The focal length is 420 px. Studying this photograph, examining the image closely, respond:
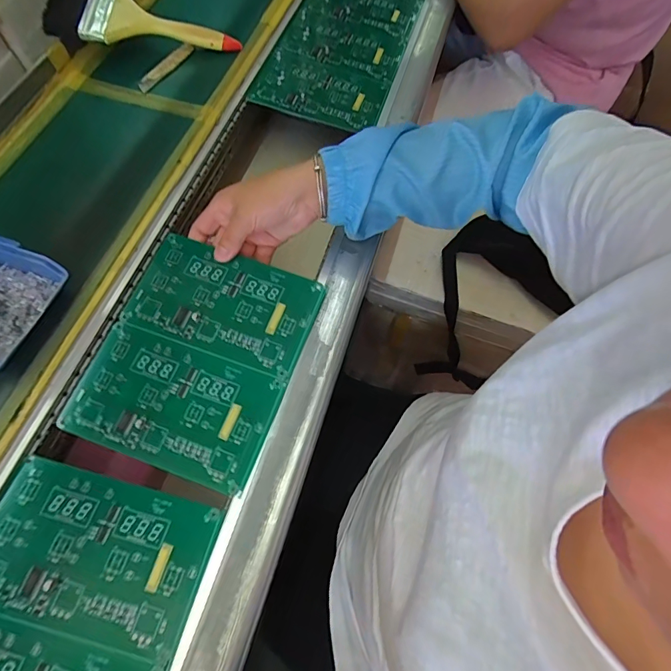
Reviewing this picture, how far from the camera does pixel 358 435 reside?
75.1cm

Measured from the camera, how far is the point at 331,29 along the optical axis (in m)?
0.685

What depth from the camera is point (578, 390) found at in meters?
0.268

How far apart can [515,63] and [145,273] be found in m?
0.976

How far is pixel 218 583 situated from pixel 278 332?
205 mm

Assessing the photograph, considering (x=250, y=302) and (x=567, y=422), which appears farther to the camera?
(x=250, y=302)

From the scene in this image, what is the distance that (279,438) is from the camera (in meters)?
0.366

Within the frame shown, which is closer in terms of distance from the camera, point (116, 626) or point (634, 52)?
point (116, 626)

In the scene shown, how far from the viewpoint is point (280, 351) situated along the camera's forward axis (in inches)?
15.54

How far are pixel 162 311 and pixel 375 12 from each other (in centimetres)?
70.2

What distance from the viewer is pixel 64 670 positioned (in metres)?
0.305

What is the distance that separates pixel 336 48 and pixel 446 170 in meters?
0.420

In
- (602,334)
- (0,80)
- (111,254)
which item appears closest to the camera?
(602,334)

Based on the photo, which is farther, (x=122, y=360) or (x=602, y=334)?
(x=122, y=360)

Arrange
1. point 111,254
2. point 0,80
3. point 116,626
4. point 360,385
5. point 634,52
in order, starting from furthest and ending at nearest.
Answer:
point 360,385 → point 634,52 → point 0,80 → point 111,254 → point 116,626

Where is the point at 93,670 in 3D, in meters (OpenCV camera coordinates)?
(-0.166, 0.230, 0.304)

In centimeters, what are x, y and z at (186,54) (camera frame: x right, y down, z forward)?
(-21.1, -39.8, 58.5)

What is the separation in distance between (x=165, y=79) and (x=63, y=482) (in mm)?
507

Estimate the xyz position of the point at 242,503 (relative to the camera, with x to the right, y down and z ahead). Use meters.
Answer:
(-0.074, 0.135, 0.348)

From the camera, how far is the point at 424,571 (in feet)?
1.004

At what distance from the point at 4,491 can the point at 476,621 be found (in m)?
0.366

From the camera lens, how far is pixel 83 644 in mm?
310

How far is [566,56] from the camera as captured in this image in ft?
2.904
